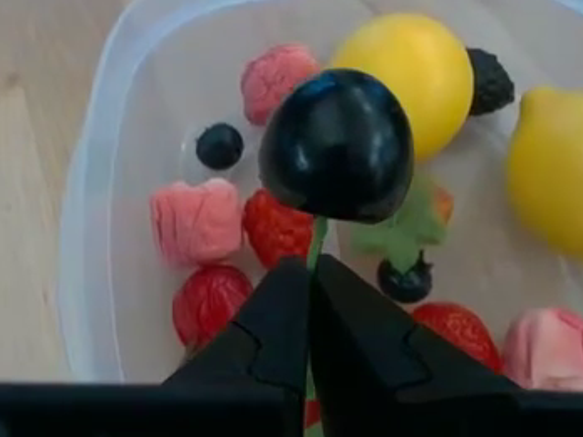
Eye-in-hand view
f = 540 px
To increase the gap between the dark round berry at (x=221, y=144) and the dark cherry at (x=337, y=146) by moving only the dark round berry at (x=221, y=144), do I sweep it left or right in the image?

left

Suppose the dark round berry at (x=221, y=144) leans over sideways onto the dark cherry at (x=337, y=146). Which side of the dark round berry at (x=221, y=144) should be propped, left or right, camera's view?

right

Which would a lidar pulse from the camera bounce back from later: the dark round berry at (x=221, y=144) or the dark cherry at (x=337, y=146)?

the dark round berry

